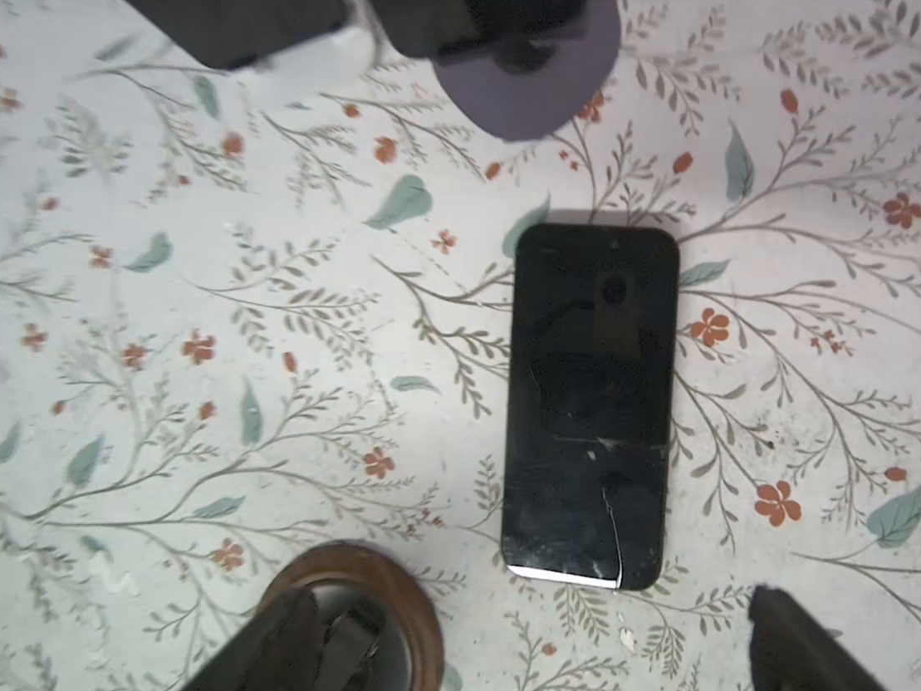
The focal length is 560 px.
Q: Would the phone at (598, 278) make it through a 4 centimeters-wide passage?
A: no
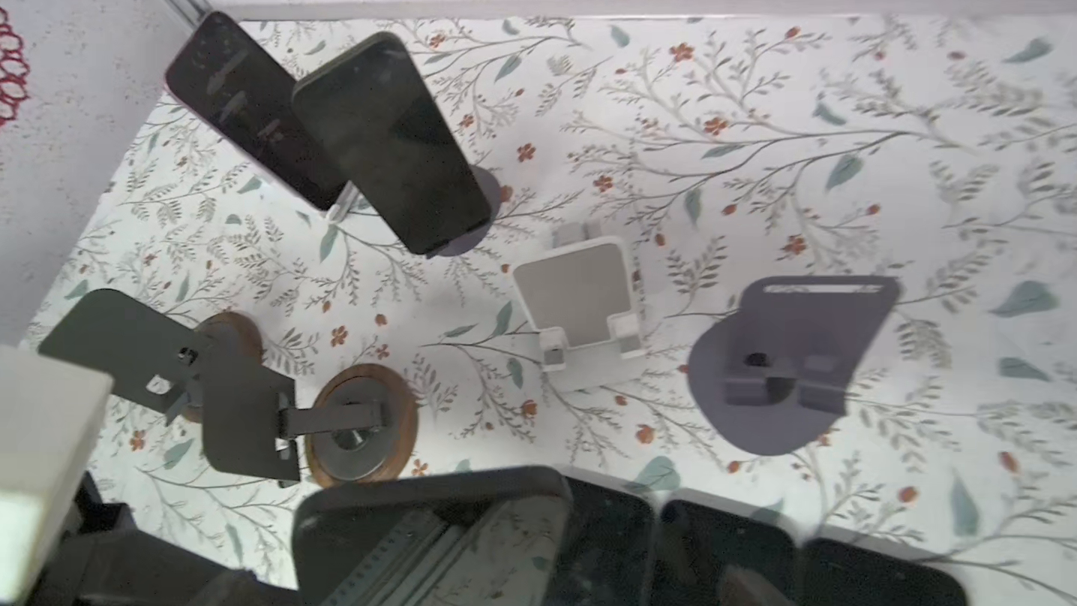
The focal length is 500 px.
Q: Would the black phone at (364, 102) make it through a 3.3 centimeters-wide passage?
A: no
